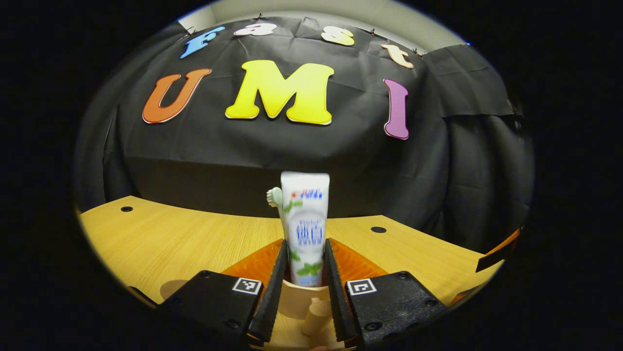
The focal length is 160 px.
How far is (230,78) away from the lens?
0.393m

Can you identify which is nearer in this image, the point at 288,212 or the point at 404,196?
the point at 288,212

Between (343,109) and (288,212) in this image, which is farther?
(343,109)

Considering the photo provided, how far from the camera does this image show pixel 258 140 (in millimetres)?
436

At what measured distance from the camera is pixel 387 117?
0.526m

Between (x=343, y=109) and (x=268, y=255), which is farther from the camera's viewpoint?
(x=343, y=109)

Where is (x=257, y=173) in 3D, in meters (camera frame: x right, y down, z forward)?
(-0.162, -0.013, 0.441)

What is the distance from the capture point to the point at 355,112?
50.5 centimetres

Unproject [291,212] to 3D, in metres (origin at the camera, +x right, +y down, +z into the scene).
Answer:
(-0.015, 0.030, 0.112)

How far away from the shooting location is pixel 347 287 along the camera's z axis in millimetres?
59

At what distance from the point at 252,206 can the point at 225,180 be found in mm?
128

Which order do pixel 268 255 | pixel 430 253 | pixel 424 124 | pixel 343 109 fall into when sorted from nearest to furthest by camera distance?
pixel 268 255 → pixel 430 253 → pixel 343 109 → pixel 424 124

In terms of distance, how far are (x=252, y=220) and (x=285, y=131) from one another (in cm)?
33.0

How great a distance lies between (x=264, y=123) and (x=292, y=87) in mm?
177

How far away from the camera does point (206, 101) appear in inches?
14.84

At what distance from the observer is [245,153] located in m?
0.427

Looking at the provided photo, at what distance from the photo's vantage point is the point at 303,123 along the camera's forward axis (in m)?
0.469

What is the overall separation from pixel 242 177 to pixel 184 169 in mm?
206

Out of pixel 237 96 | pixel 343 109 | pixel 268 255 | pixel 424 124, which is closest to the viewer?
pixel 268 255

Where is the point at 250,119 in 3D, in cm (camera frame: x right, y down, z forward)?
(-19.2, -20.8, 42.8)

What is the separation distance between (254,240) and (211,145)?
0.338 metres

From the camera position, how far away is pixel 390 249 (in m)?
0.314

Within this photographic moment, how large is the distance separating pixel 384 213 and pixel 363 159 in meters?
0.307
